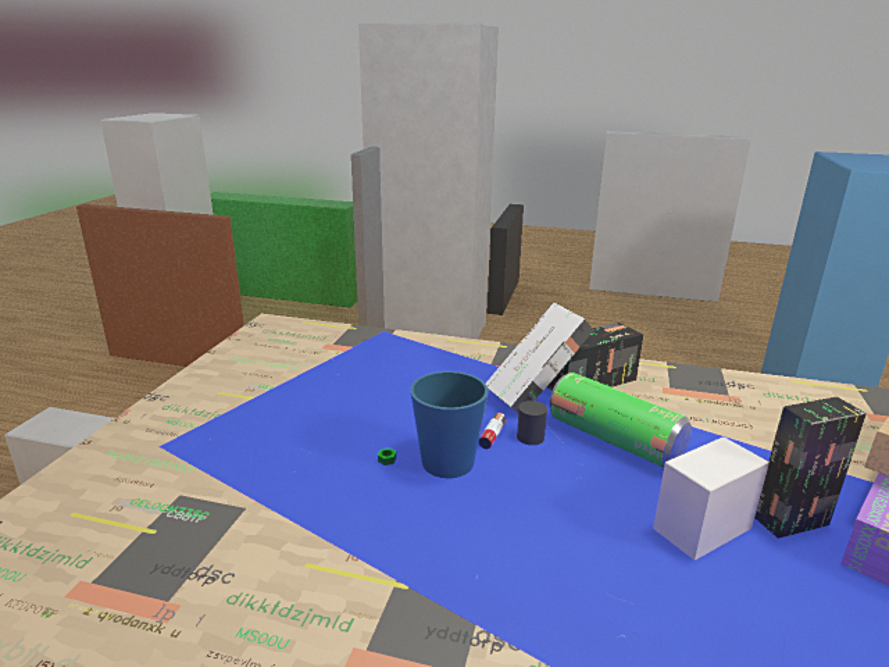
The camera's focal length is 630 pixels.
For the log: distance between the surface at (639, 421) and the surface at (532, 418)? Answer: 10 centimetres
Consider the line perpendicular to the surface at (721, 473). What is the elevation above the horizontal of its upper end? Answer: 90°
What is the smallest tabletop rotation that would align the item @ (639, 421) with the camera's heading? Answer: 47°
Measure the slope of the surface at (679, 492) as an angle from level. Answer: 90°
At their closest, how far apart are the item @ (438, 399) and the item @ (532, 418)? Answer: 5 centimetres
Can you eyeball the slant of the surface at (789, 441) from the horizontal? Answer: 90°
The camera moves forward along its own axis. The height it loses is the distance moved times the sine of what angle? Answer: 24°
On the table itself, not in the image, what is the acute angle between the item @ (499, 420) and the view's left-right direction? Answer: 68°
